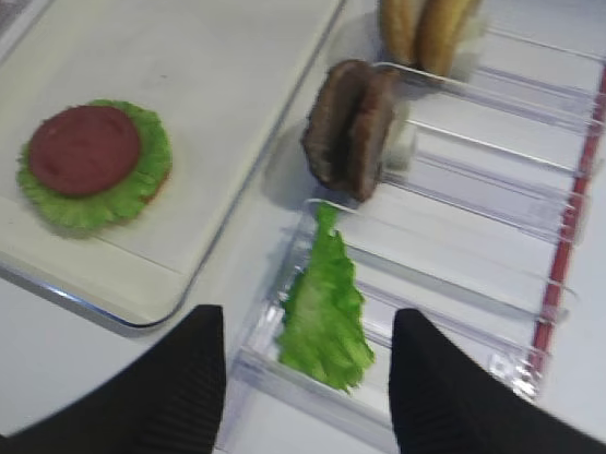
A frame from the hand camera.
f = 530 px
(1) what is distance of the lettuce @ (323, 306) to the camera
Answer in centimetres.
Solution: 30.0 cm
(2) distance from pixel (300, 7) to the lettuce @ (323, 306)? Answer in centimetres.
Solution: 31.3 cm
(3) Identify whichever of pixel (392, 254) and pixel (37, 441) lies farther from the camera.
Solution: pixel (392, 254)
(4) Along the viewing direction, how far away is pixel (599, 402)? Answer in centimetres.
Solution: 32.8 cm
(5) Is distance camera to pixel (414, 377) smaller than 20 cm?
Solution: yes
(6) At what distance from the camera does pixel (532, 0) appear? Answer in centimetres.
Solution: 47.1 cm
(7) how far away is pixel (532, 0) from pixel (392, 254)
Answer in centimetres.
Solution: 27.5 cm
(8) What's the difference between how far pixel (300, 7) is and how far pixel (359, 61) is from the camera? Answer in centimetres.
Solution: 13.4 cm
